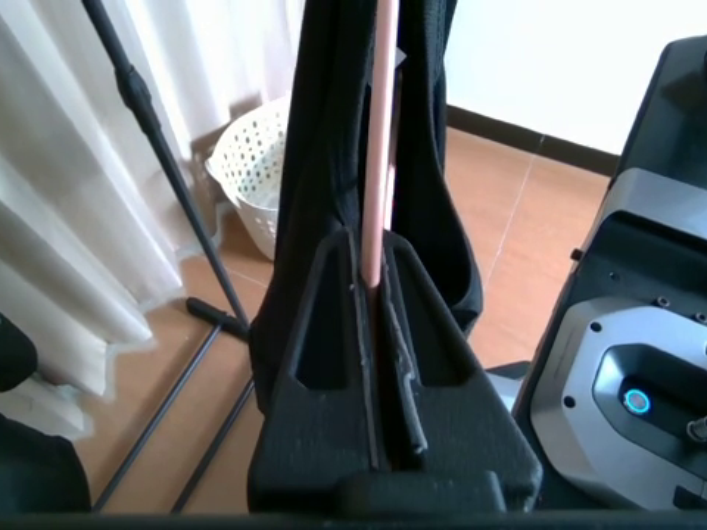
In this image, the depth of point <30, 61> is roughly 66.2 centimeters.
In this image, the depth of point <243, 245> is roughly 142.8 centimeters.
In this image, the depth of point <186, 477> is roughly 106.8 centimeters.
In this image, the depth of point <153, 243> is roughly 113.3 centimeters.
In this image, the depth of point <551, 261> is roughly 137.4 centimeters.
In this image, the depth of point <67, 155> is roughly 79.4 centimeters.
